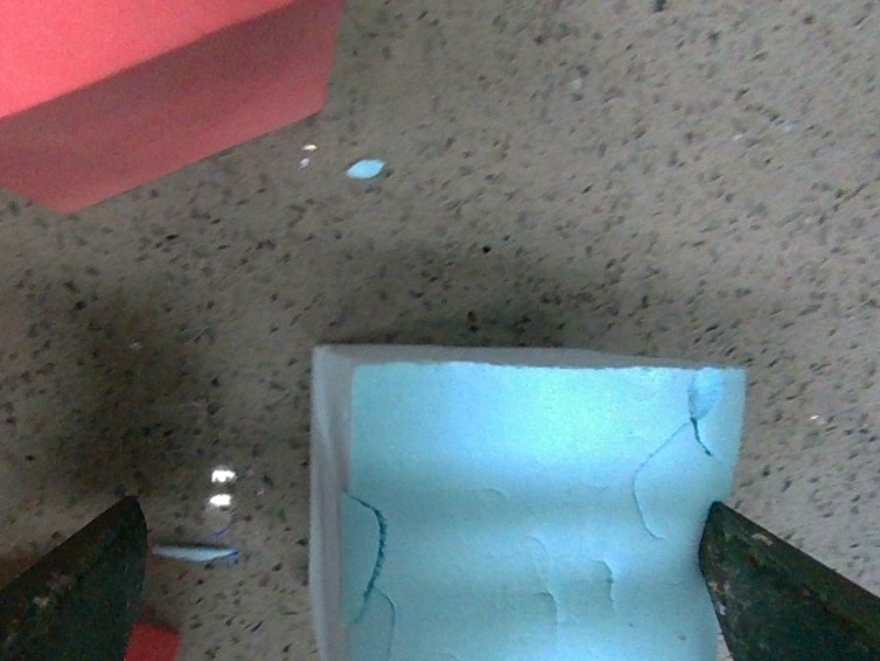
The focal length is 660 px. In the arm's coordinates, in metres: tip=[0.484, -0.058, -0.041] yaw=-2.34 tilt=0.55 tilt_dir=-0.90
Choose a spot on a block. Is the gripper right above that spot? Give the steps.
Block: at (65, 103)
Spot straight below the gripper: (422, 525)
Offset right in the image ≈ -0.051 m
Offset up in the image ≈ 0.057 m
Image right, in the arm's axes = (cos(yaw), sin(yaw)) = (cos(-2.34), sin(-2.34)) = (-0.696, -0.718)
Image up, in the arm's axes = (-sin(yaw), cos(yaw)) = (0.718, -0.696)
Move = offset right · image right + offset up · image up = -0.051 · (-0.696, -0.718) + 0.057 · (0.718, -0.696) = (0.076, -0.003) m
New position = tip + move = (0.484, -0.058) + (0.076, -0.003) = (0.560, -0.061) m
Distance to move = √(0.076² + (-0.003)²) = 0.076 m
Lined up (within 0.02 m)? 0.076 ≥ 0.02, so no
